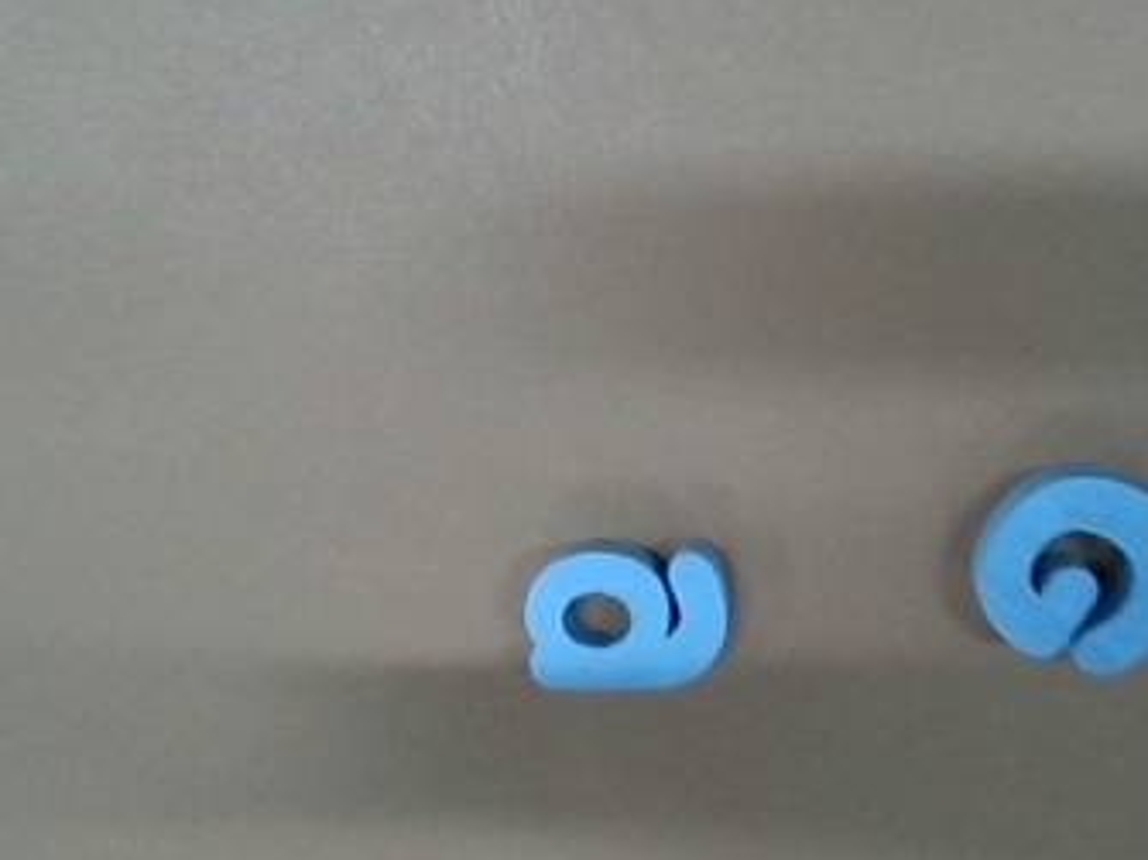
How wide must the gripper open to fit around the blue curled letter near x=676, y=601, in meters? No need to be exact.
0.03
